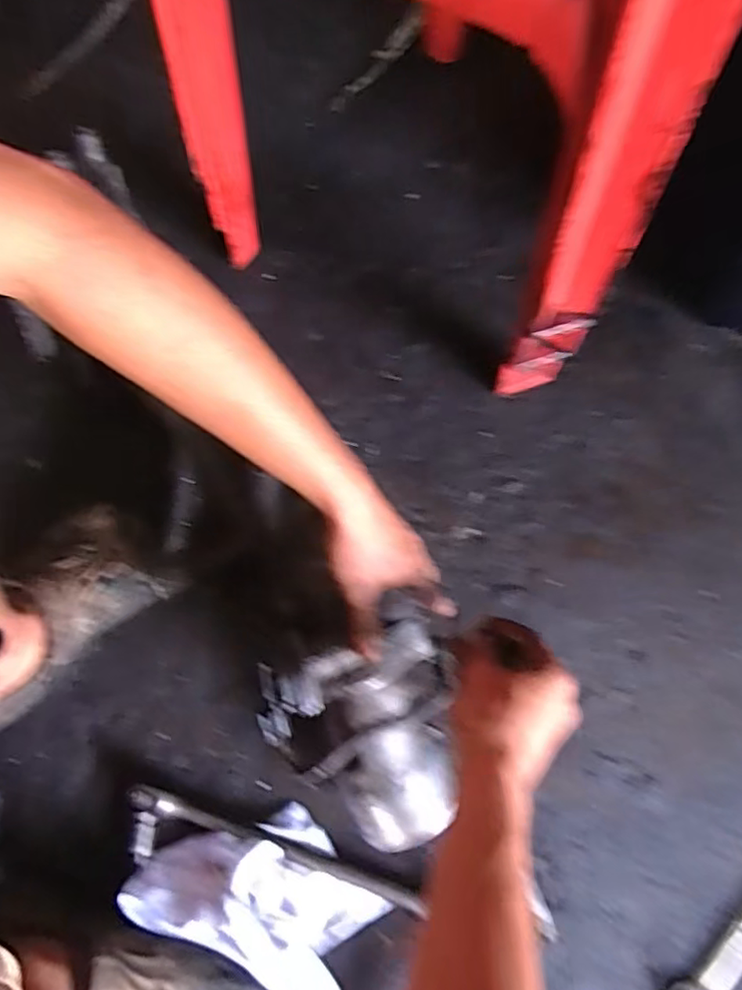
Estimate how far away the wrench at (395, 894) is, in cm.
53.9
